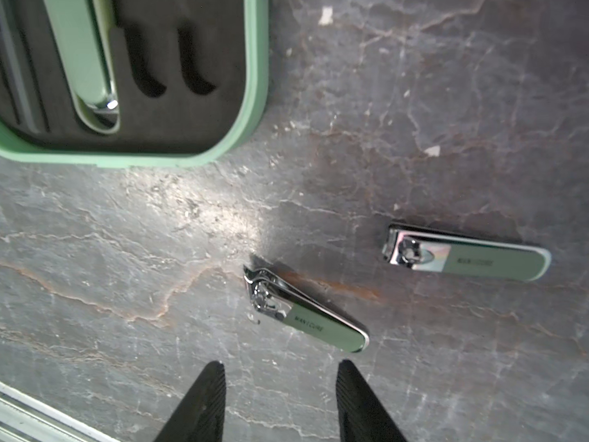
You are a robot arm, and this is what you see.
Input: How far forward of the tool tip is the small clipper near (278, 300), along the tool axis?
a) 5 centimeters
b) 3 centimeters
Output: b) 3 centimeters
